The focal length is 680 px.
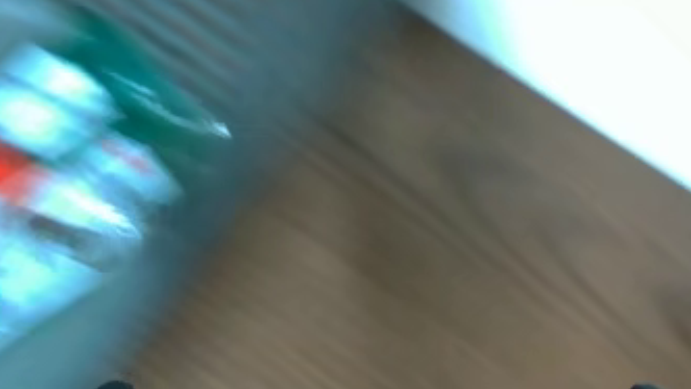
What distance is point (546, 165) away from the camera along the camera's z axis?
1.679ft

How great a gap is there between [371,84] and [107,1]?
191mm

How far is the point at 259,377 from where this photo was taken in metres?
0.422

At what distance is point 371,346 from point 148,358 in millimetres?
138

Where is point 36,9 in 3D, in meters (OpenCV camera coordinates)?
(-0.195, -0.118, 0.432)

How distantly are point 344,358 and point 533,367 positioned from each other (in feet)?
0.429

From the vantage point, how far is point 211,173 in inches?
17.17

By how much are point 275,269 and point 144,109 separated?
13.1 cm

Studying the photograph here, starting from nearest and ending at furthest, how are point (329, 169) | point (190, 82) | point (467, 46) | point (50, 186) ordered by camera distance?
1. point (50, 186)
2. point (190, 82)
3. point (329, 169)
4. point (467, 46)

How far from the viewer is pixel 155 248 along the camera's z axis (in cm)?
41.1

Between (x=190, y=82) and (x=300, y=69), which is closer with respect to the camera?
(x=190, y=82)

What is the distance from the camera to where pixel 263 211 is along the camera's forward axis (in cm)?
45.9

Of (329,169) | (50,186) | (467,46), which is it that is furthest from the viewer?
(467,46)

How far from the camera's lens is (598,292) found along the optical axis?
1.589ft

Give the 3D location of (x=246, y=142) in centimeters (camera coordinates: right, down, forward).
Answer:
(-6.6, -3.5, 46.1)

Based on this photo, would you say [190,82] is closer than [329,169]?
Yes

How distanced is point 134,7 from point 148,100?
67 mm

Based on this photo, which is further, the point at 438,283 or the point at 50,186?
the point at 438,283

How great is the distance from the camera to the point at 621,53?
1.493 ft

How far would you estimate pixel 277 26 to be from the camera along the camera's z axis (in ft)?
1.609

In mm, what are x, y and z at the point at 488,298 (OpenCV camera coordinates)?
(99, 72, 467)

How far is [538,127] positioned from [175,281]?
29.3cm

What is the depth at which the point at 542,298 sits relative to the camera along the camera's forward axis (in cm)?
47.4
